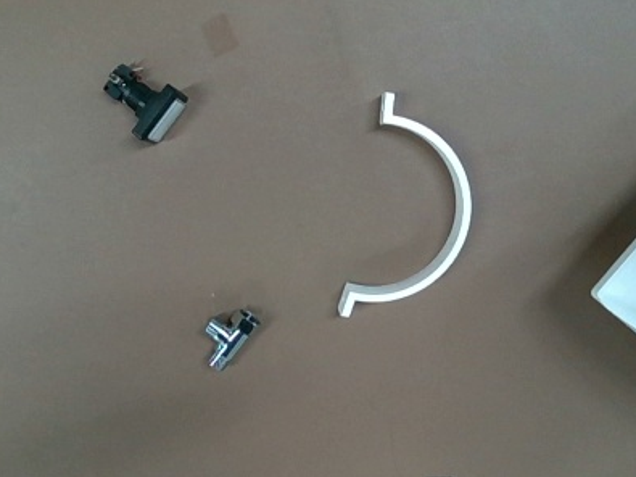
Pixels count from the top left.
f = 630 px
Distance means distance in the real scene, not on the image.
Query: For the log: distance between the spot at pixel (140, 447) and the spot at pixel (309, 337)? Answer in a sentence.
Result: It comes to 19.3 cm.
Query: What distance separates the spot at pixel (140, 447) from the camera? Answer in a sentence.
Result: The spot at pixel (140, 447) sits about 57.5 cm away.
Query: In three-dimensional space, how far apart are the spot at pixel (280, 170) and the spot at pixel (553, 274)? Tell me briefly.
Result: approx 26.2 cm
